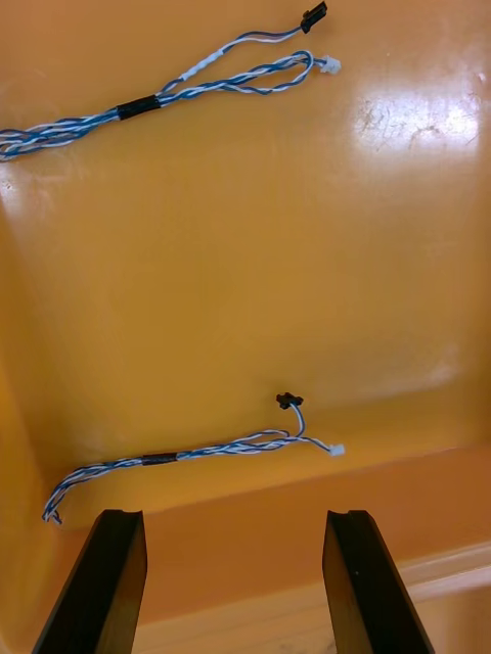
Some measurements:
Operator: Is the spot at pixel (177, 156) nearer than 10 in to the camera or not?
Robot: yes
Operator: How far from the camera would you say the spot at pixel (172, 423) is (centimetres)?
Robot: approximately 22.3 cm
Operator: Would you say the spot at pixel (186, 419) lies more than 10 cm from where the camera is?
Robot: yes
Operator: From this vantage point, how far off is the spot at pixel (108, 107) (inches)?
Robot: approximately 6.9 in
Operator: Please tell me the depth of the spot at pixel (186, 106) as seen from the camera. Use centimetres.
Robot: approximately 17.9 cm
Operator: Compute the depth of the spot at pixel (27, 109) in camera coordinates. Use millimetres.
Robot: approximately 171 mm
